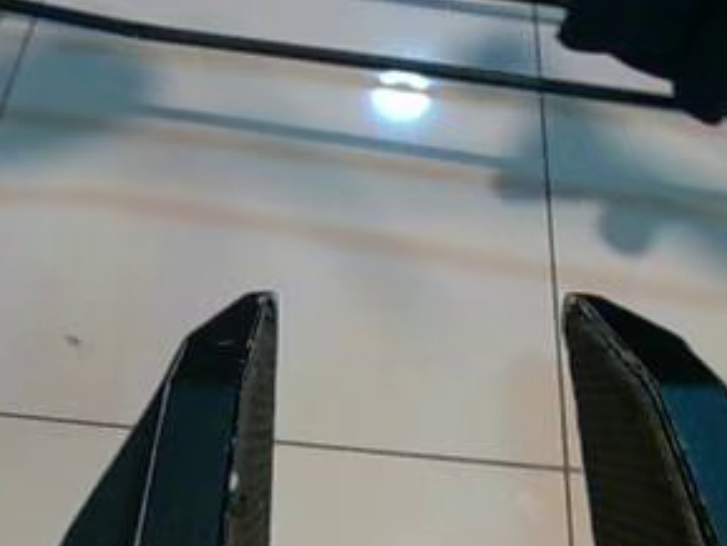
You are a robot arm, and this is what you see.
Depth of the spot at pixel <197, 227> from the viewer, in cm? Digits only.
94.4
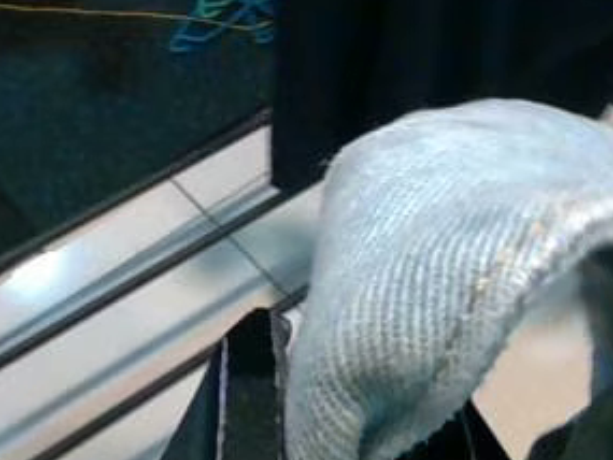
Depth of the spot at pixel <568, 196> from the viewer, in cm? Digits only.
7.3
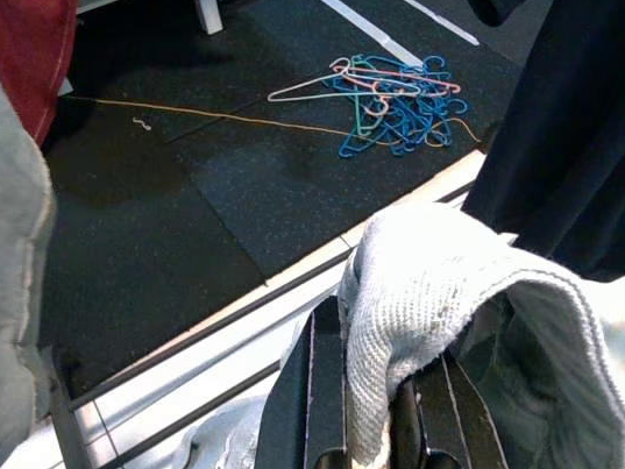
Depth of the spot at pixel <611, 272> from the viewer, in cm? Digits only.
63.6
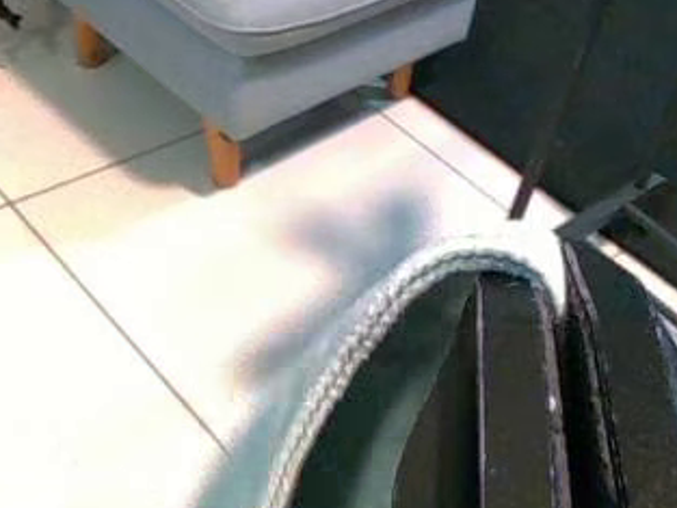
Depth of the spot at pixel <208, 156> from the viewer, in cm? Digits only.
131.7
